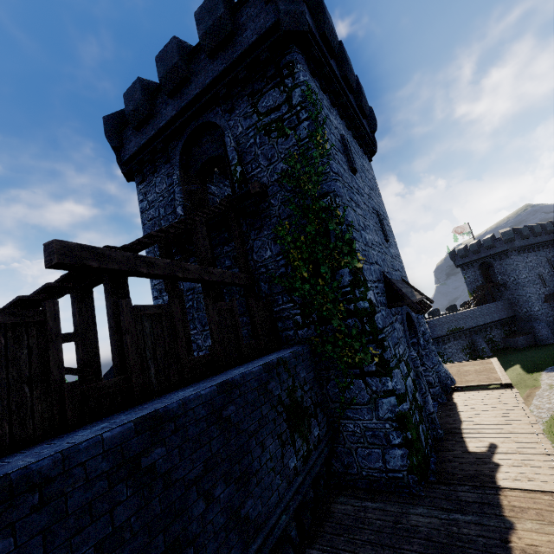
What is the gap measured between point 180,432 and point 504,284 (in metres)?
54.5

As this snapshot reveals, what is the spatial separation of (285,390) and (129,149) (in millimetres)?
13705

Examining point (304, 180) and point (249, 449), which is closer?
point (249, 449)

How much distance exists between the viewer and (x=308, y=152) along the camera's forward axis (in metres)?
8.88

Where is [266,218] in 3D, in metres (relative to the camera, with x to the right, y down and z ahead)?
(-0.38, -2.04, 9.69)

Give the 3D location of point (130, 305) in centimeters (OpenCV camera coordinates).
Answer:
(-249, 49, 470)

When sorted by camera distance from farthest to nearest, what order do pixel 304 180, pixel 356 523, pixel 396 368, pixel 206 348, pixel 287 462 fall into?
pixel 206 348
pixel 304 180
pixel 396 368
pixel 356 523
pixel 287 462

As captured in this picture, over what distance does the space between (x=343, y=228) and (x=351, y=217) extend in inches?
24.2

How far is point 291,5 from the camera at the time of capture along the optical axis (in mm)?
9000

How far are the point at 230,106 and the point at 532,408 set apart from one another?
29.4 metres

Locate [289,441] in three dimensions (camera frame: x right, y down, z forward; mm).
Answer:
(275, 3607, 6059)

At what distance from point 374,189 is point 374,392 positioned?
1124cm

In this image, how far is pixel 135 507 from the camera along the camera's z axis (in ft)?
10.1

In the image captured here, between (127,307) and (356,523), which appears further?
(356,523)

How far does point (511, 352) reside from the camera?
3859cm

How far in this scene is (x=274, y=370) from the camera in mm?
6355

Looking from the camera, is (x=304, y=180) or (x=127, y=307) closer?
(x=127, y=307)

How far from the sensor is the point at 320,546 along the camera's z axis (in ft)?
19.2

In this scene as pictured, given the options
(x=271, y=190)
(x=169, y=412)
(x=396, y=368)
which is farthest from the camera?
(x=271, y=190)

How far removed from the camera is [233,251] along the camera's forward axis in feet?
34.3

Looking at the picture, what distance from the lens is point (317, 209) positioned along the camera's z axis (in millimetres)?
8602

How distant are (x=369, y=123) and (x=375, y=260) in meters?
12.2

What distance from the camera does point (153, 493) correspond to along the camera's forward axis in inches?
129
